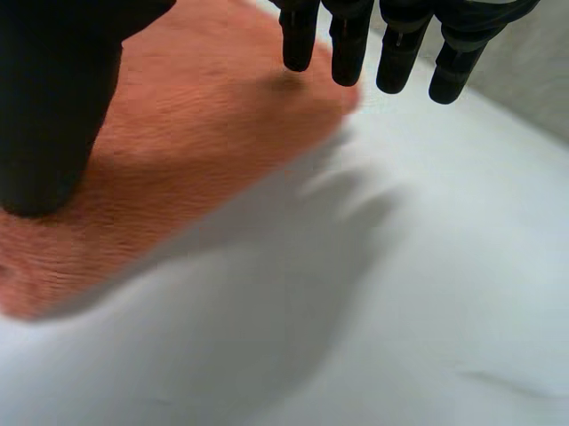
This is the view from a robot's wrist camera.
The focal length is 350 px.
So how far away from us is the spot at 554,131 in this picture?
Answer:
Roughly 51.2 cm.
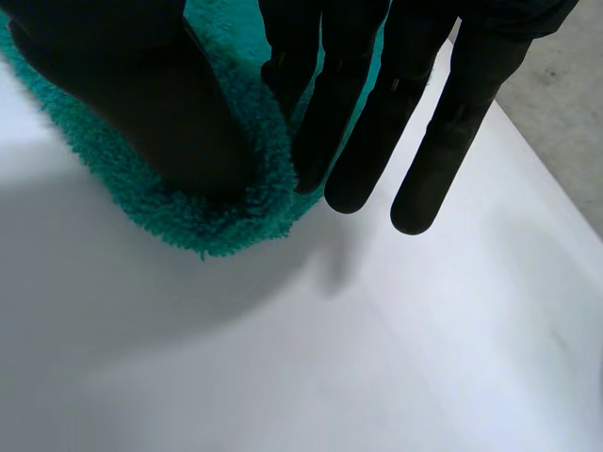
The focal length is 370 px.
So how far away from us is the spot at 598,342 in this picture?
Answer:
Roughly 31.7 cm.
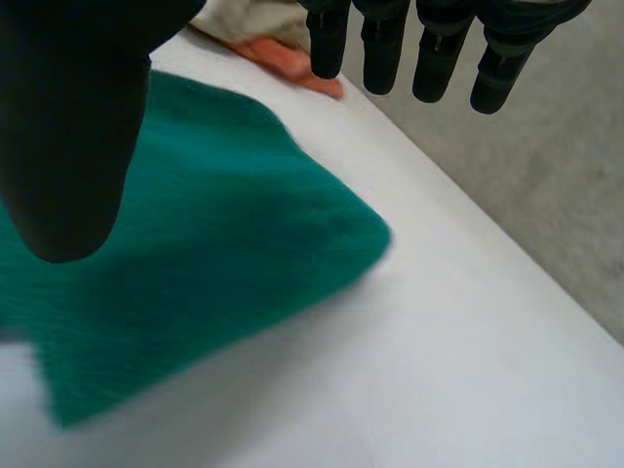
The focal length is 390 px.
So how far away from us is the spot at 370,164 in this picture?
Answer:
Roughly 48.2 cm.
